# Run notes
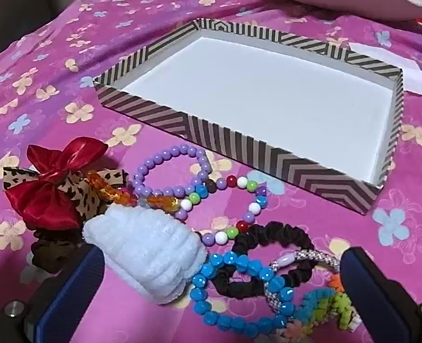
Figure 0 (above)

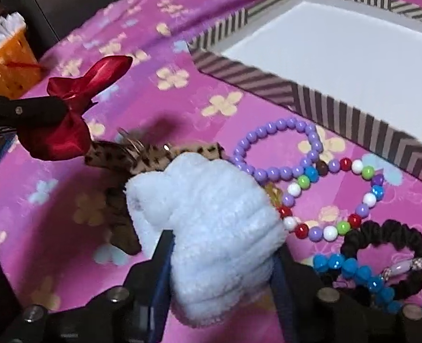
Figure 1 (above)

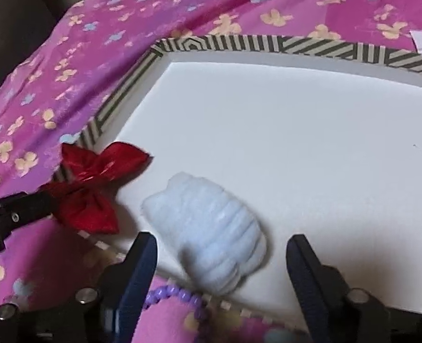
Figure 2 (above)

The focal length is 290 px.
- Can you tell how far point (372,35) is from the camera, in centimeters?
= 27.0
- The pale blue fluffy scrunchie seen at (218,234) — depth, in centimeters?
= 15.0
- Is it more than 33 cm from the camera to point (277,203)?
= nope
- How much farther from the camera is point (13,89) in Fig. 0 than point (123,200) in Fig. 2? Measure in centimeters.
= 15.8
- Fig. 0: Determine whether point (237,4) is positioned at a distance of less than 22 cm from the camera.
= nope
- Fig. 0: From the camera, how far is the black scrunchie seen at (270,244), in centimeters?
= 20.8
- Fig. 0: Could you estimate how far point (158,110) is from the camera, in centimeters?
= 27.6
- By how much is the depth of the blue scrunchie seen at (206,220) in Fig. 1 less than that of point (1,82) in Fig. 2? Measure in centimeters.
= 89.0
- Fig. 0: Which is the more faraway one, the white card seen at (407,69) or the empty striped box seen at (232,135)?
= white card
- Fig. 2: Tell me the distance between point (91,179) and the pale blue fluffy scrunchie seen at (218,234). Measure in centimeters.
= 13.2
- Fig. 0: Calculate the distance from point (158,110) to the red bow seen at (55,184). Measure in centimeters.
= 12.3
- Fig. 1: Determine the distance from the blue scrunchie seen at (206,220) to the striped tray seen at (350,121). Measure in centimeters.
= 14.3
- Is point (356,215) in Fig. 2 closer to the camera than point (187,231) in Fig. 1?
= nope
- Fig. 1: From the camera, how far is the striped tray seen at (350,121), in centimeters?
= 19.1
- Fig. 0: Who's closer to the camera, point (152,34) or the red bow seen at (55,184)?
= red bow seen at (55,184)
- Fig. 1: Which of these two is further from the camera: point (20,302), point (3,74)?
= point (3,74)
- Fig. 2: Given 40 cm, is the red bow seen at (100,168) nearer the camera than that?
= yep
